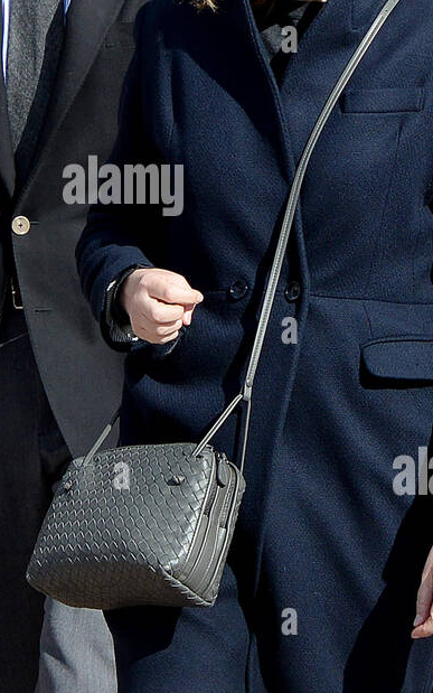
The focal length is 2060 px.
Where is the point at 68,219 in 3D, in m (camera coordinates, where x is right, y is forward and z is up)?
(-0.24, 3.38, 0.21)

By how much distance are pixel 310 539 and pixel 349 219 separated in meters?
0.45

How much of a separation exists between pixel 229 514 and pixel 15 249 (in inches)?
31.1

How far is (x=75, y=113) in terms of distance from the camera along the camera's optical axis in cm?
336

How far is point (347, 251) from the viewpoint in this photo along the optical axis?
113 inches

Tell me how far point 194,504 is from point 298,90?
0.63 meters

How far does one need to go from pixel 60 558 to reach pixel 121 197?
0.56 m

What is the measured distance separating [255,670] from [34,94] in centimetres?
107

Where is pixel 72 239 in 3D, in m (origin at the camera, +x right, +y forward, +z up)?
(-0.24, 3.39, 0.18)

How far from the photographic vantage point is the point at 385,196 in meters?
2.88

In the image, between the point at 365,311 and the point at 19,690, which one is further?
the point at 19,690

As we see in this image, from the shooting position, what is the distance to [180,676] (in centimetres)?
284

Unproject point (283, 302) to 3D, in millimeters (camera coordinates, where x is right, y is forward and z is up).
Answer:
(93, 2865, 61)

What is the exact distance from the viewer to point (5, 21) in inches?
135

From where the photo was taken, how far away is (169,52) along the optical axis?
9.87 ft

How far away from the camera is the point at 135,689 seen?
2.87m

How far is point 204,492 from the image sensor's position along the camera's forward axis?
2717mm

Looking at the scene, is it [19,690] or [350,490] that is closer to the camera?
[350,490]

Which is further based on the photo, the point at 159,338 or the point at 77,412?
the point at 77,412

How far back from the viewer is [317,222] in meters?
2.88

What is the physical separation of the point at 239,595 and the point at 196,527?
26 cm
